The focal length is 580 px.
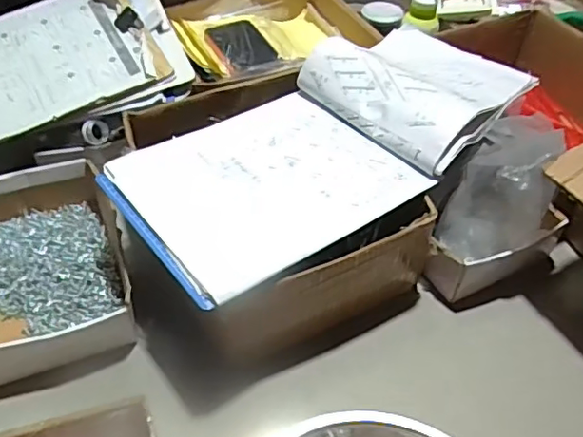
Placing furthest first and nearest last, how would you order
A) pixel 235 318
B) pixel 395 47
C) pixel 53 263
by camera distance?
pixel 395 47
pixel 53 263
pixel 235 318

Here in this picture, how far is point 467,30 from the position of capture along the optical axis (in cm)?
90.1

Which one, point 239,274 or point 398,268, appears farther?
point 398,268

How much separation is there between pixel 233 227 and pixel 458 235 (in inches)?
11.19

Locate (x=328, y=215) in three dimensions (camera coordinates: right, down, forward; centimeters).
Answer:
(3.7, -0.3, 57.0)

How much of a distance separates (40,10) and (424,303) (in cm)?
66.1

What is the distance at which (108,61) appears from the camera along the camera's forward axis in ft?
2.46

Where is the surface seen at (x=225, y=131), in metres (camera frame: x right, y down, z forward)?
(-0.075, -0.099, 0.657)

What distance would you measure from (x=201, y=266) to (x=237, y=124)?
215mm

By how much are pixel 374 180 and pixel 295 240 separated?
0.403 feet

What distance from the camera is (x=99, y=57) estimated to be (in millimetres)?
751

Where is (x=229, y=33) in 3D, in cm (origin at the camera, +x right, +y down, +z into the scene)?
(-9.2, -27.5, 85.7)

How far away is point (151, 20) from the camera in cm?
79.5

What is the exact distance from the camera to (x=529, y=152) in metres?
0.62

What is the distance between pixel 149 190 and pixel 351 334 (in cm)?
26.1

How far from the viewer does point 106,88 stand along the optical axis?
0.72 meters

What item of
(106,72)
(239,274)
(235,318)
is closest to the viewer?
(239,274)

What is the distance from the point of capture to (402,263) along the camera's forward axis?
2.007 ft

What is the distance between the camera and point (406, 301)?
66.1cm

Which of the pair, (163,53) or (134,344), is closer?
(134,344)

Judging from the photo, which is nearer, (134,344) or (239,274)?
(239,274)

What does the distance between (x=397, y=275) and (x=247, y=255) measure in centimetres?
17.9

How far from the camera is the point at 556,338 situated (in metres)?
0.63
